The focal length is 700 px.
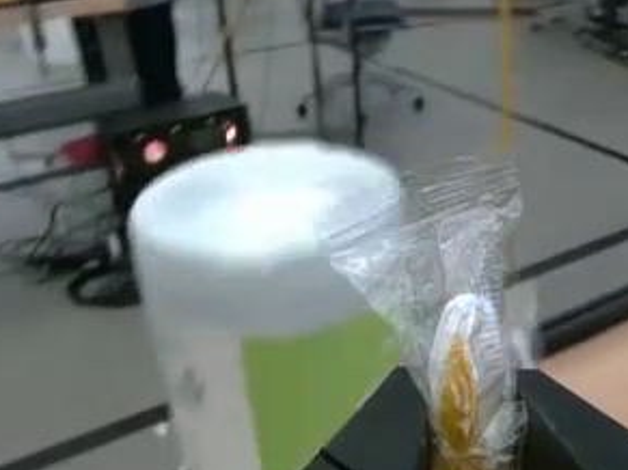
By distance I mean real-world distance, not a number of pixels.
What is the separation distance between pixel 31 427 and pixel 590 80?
3.621 metres

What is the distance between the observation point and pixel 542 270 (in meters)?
2.300

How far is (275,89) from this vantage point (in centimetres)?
391.0

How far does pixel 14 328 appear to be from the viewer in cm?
228.3

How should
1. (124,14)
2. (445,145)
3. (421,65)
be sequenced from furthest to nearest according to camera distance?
1. (421,65)
2. (445,145)
3. (124,14)

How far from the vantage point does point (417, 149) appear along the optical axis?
332.5 centimetres

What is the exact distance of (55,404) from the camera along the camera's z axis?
6.316 feet

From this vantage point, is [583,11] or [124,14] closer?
[124,14]

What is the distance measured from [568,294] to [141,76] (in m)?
1.680

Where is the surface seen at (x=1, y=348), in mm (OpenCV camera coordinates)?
(-919, 340, 2190)

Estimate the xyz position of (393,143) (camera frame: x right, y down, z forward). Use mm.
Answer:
(399, -447, 3435)

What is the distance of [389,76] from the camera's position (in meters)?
4.217

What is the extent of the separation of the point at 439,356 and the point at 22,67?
3394 mm

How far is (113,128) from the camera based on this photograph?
2.444 m

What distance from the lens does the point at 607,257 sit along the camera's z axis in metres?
2.330

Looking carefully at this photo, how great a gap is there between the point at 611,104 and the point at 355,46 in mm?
1488

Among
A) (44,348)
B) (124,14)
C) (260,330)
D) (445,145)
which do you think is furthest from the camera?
(445,145)

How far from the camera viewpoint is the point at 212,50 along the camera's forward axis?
321.9 cm

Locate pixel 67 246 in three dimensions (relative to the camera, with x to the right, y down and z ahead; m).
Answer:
(-0.883, 0.047, 2.680)

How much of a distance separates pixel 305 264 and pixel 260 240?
18 mm

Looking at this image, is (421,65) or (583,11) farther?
(583,11)

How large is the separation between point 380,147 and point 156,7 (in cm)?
123.8

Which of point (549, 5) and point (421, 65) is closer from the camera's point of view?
point (421, 65)
